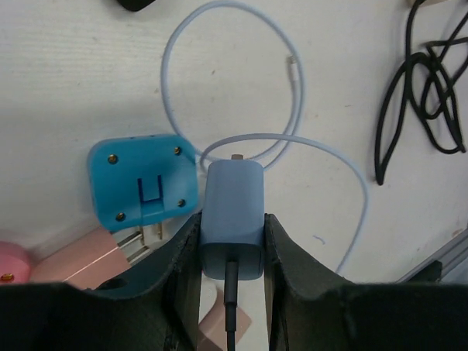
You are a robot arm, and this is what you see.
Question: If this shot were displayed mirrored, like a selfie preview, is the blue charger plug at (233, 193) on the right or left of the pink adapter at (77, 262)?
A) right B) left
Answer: B

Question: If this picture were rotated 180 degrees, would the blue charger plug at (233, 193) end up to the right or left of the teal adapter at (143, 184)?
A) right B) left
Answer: B

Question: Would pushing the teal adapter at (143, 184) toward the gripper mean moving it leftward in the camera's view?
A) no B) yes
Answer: A

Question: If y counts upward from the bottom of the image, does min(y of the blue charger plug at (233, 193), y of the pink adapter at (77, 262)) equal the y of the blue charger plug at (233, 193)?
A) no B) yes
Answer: A

